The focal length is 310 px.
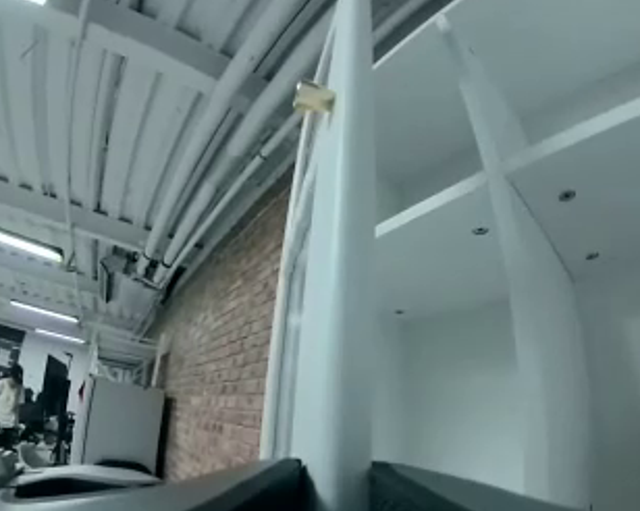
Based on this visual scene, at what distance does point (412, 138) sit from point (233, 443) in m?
1.15

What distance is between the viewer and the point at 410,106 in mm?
509

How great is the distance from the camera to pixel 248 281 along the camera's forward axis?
1.44 meters

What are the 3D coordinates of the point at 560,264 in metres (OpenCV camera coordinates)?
(0.260, 0.001, 0.290)

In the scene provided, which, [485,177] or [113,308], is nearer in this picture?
[485,177]

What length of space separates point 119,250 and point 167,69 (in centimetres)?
255.2

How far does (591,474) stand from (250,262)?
1435 millimetres

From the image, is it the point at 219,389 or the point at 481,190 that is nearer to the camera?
the point at 481,190

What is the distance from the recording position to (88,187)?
2283mm

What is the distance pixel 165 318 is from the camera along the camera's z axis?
3.21 metres

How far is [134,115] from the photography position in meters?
1.72

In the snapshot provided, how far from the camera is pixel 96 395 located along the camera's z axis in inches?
65.57

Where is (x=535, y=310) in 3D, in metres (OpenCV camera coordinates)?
(0.132, 0.030, 0.166)

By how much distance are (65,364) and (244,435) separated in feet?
11.78

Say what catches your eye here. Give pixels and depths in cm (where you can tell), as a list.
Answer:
- small knob (316, 100)
- door (339, 208): 11.9 cm

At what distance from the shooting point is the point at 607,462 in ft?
0.71

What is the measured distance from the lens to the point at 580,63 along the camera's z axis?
365 millimetres

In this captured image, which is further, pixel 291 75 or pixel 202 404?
pixel 202 404
